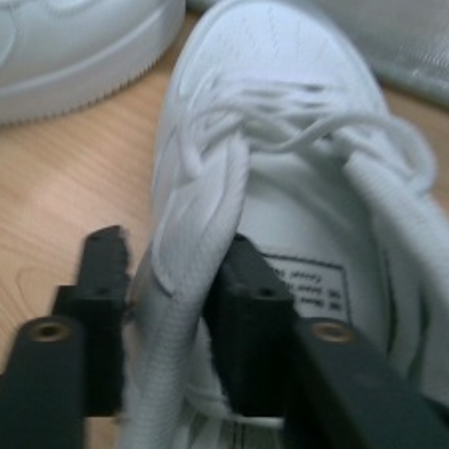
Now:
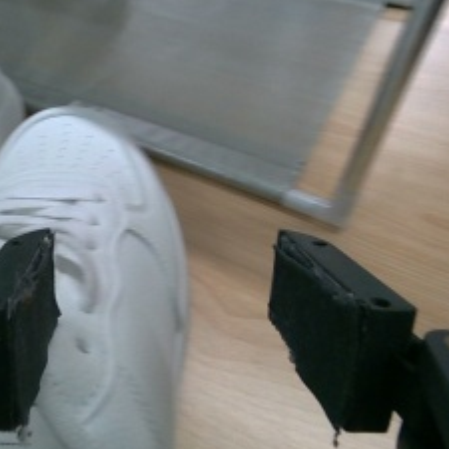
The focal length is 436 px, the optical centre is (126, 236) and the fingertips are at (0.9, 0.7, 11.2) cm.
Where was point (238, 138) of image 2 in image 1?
[434, 46]
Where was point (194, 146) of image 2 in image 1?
[380, 52]
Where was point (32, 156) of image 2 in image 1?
[242, 40]
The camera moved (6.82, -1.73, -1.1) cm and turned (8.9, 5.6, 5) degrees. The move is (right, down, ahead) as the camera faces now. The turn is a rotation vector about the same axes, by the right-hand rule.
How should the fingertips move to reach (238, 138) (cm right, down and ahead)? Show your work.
Match in image 1: (434, 46)
Lens distortion: small
Without the rotation = (434, 46) rotated by (-8.9, -5.6, -5) degrees = (347, 109)
Shift in x = 347 − 238 = 109 px
Pixels from centre = 347 − 126 = 221 px
Depth = (focal length × move right − pixels from centre × move ahead) ÷ shift = (436 × 6.82 − 221 × (-1.1)) ÷ 109 = (2973.52 − (-243.1)) ÷ 109 = 3216.62 ÷ 109 = 29.5 cm
Right of the camera = (x − centre x) × depth ÷ focal length = (238 − 126) × 29.5 ÷ 436 = 7.6 cm
Down from the camera = (y − centre y) × depth ÷ focal length = (138 − 236) × 29.5 ÷ 436 = -6.6 cm
Offset = (right, down, depth) − fingertips = (7.6, -6.6, 29.5) − (0.9, 0.7, 11.2) = (6.7, -7.3, 18.3) cm
Between the fingers? no
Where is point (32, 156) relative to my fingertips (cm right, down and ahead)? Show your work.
Match in image 1: (242, 40)
Lens distortion: small
Without the rotation = (242, 40) rotated by (-8.9, -5.6, -5) degrees = (179, 113)
Shift in x = 179 − 32 = 147 px
Pixels from centre = 179 − 126 = 53 px
Depth = (focal length × move right − pixels from centre × move ahead) ÷ shift = (436 × 6.82 − 53 × (-1.1)) ÷ 147 = (2973.52 − (-58.3)) ÷ 147 = 3031.82 ÷ 147 = 20.6 cm
Right of the camera = (x − centre x) × depth ÷ focal length = (32 − 126) × 20.6 ÷ 436 = -4.4 cm
Down from the camera = (y − centre y) × depth ÷ focal length = (156 − 236) × 20.6 ÷ 436 = -3.8 cm
Offset = (right, down, depth) − fingertips = (-4.4, -3.8, 20.6) − (0.9, 0.7, 11.2) = (-5.3, -4.5, 9.4) cm
Between the fingers? no
